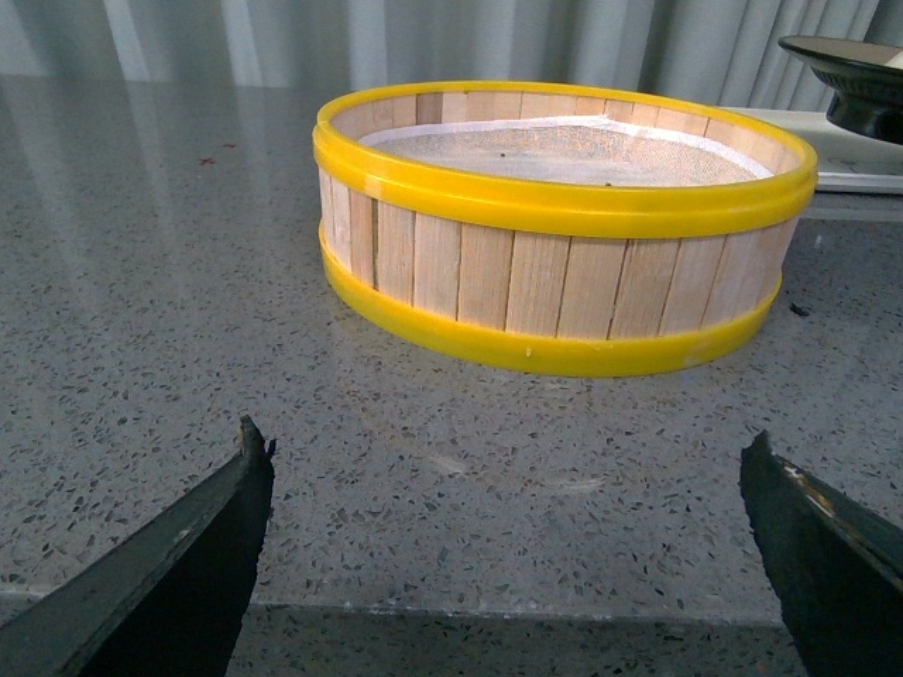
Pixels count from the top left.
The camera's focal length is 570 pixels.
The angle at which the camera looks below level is 32 degrees.
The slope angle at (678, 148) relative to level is 62 degrees.
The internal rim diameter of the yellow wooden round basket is 0.216 metres.
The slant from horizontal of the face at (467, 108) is 86 degrees.
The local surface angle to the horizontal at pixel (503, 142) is 29 degrees.
